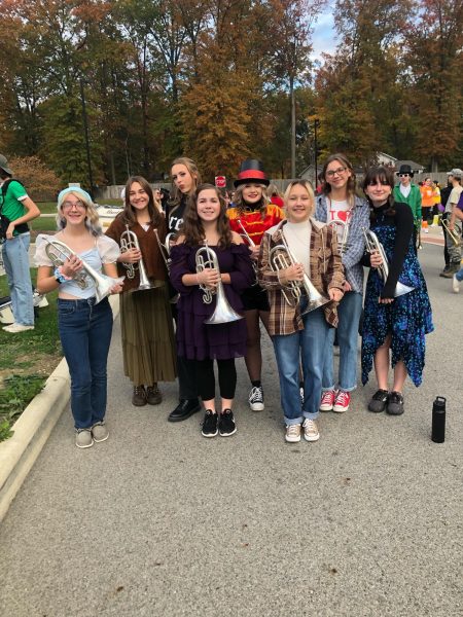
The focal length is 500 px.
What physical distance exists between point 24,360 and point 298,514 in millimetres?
3800

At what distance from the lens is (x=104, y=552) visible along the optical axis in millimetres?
2641

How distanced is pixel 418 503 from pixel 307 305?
4.79ft

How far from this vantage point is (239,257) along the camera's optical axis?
3758 mm

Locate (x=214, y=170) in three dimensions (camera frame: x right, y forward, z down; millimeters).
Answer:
(-1348, 39344, -10988)

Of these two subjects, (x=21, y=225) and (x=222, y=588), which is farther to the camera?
(x=21, y=225)

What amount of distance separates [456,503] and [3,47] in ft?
160

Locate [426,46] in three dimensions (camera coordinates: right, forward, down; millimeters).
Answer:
(16809, 42719, -22574)

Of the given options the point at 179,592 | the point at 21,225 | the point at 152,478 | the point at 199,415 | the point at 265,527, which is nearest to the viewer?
the point at 179,592

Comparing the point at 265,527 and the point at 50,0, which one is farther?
the point at 50,0

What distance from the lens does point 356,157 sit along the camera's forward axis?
148 ft

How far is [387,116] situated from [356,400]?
54.3 m

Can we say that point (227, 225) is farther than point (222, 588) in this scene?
Yes

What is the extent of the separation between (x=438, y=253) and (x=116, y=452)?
461 inches

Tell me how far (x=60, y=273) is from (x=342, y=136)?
144ft

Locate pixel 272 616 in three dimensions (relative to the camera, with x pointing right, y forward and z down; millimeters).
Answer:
(180, 2195, 1365)

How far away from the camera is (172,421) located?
4.20 m

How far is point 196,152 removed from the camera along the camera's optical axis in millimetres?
40281

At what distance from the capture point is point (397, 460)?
345 cm

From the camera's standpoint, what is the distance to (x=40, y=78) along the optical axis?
47.2 meters

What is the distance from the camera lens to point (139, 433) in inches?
159

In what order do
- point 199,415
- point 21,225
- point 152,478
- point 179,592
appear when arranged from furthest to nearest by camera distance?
point 21,225 > point 199,415 > point 152,478 > point 179,592

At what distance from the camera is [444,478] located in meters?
3.19
